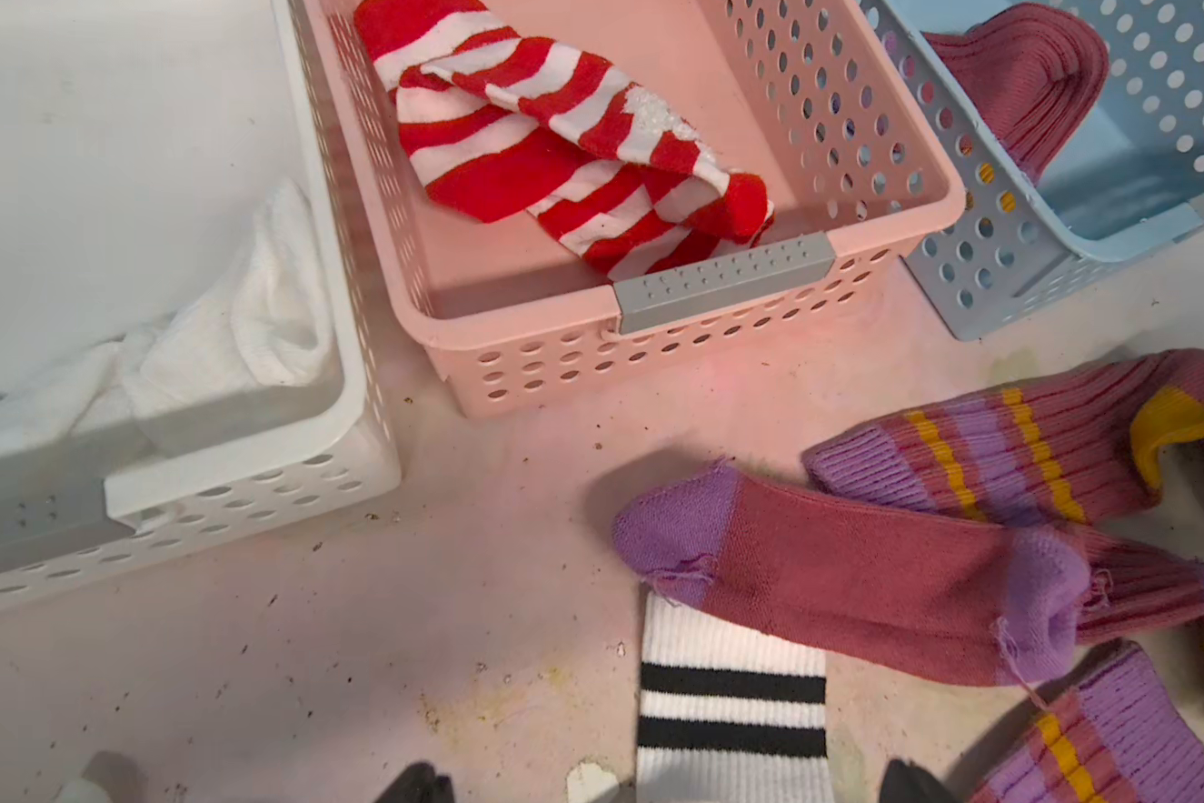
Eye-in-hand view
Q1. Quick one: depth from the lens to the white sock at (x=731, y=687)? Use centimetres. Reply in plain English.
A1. The depth of the white sock at (x=731, y=687) is 23.3 centimetres.

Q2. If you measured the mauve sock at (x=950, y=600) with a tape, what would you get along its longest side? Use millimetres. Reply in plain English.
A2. Along its longest axis, the mauve sock at (x=950, y=600) measures 175 millimetres.

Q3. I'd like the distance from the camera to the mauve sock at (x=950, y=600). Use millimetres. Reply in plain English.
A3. The mauve sock at (x=950, y=600) sits 237 millimetres from the camera.

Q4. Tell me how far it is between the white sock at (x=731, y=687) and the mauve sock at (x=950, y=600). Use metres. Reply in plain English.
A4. The 3D distance between the white sock at (x=731, y=687) and the mauve sock at (x=950, y=600) comes to 0.090 metres.

